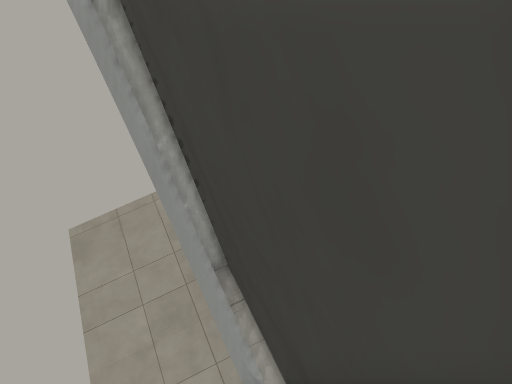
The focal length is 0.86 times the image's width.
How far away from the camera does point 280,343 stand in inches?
57.51

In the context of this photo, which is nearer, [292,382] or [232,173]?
[232,173]

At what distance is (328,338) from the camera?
58.2cm

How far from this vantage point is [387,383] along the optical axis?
398 mm

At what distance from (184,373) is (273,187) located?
7.358 feet

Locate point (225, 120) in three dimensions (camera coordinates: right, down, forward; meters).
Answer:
(-0.042, -0.099, 0.611)

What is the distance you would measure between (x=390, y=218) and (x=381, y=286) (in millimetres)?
80

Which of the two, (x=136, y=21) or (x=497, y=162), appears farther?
(x=136, y=21)

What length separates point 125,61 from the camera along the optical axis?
1857 millimetres

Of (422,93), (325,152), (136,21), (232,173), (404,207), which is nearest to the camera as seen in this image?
(422,93)

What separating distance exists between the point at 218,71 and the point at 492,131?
0.408m

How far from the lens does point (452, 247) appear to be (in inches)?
7.68

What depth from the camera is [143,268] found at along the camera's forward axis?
3.044 meters

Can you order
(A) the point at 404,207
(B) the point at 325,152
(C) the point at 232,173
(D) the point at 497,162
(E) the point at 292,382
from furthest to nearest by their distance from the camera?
(E) the point at 292,382 > (C) the point at 232,173 > (B) the point at 325,152 > (A) the point at 404,207 > (D) the point at 497,162

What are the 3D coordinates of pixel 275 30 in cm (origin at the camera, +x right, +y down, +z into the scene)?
(1.3, -10.5, 28.5)

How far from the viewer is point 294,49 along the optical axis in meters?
0.269

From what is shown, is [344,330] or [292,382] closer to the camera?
[344,330]

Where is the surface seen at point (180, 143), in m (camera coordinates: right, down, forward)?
(-0.346, -0.222, 2.020)

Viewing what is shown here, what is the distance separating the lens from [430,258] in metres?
0.219

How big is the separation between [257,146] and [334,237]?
0.167 metres

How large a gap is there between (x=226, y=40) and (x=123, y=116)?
420mm

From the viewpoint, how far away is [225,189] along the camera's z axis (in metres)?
1.009

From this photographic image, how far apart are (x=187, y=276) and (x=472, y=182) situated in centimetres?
286.7
